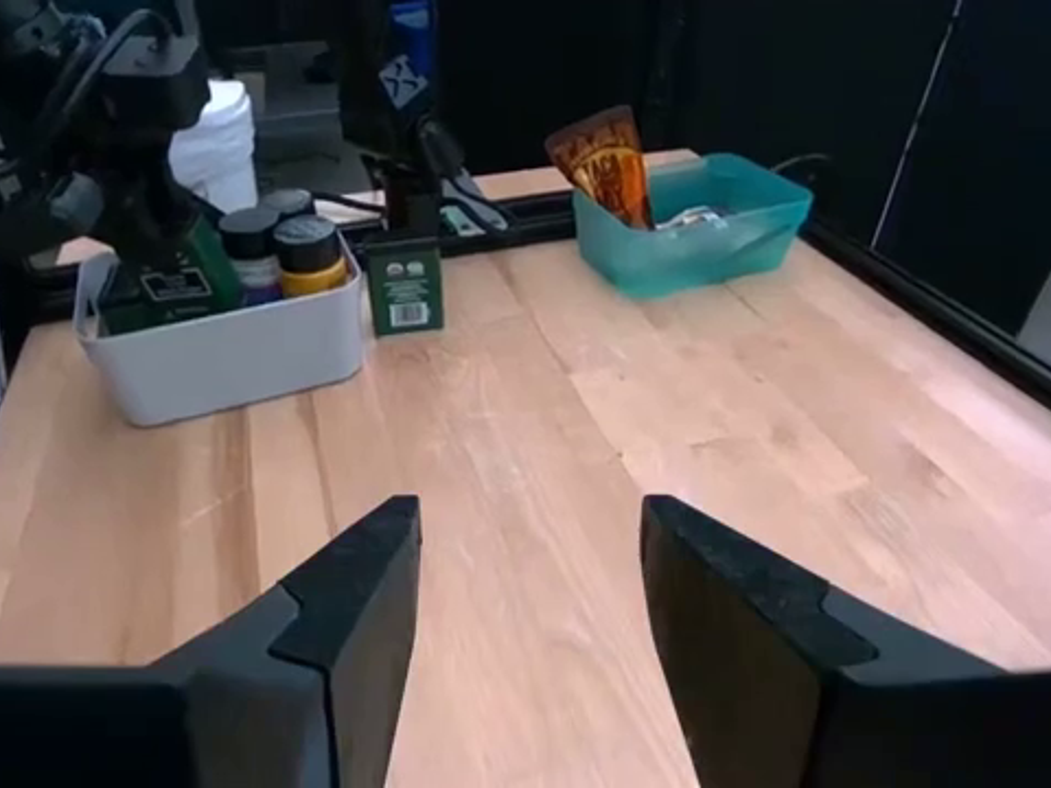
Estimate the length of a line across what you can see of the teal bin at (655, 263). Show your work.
Actual size ≈ 20.2 cm
Edges: (581, 250), (811, 195)
Apparent size = √((811 - 581)² + (250 - 195)²) = 236 px
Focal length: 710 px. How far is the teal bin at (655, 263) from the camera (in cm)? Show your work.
Distance from the camera = focal length · actual size / apparent size = 710 · 20.2 / 236 = 60.8 cm
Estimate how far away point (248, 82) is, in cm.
290.9
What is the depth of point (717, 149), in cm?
139.0
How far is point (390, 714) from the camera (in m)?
0.08
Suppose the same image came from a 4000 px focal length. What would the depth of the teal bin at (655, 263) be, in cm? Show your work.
Distance from the camera = focal length · actual size / apparent size = 4000 · 20.2 / 236 = 342.4 cm
